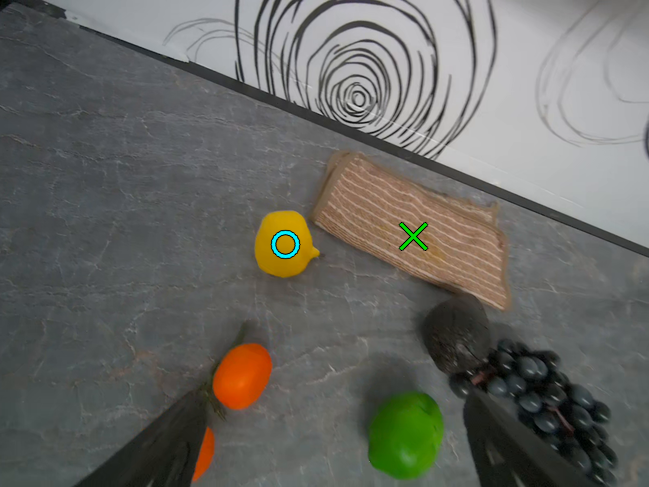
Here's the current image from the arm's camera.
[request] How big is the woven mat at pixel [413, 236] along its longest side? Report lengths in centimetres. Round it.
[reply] 25 centimetres
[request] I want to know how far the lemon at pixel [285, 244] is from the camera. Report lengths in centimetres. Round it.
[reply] 22 centimetres
